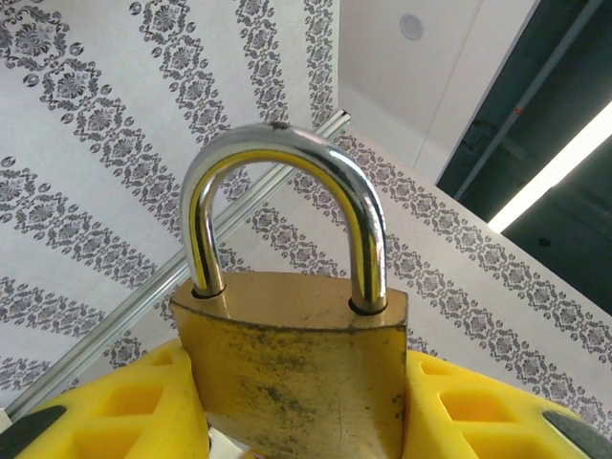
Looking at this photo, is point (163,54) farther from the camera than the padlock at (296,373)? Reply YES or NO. YES
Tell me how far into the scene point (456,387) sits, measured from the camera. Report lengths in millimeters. About 72 millimeters
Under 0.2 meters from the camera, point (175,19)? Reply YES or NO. NO
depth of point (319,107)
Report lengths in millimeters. About 851 millimeters
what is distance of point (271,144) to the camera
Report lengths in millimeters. About 64 millimeters
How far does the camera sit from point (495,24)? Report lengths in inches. About 62.1 inches
